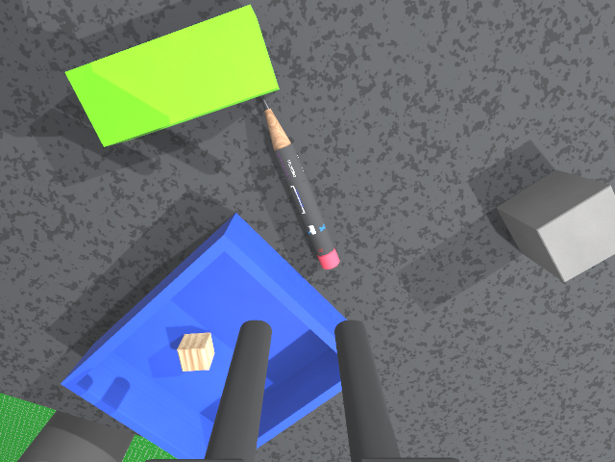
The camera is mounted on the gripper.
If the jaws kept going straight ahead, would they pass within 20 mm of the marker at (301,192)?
no
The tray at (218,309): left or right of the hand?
Hmm, left.
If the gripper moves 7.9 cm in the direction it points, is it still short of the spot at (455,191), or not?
yes
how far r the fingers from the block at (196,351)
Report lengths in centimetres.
It measures 15.0 cm.
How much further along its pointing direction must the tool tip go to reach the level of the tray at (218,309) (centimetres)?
The tray at (218,309): 11.0 cm.
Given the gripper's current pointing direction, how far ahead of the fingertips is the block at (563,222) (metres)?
0.071 m along the approach axis.
